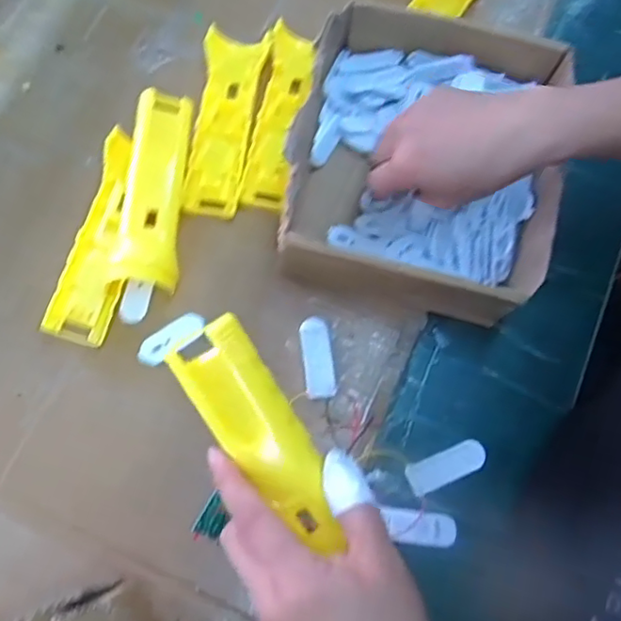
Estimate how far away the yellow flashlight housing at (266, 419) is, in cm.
29.6
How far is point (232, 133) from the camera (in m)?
0.461
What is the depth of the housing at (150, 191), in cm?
43.7
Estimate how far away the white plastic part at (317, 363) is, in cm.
43.0
